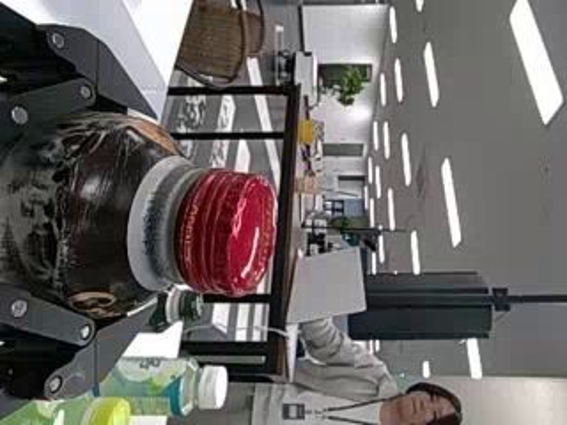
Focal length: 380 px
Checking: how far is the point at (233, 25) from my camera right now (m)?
1.538 meters

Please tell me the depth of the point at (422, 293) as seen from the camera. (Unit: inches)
72.0 inches

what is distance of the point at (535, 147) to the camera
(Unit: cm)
293.5 centimeters

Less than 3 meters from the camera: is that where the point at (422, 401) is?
yes

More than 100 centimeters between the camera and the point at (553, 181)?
yes

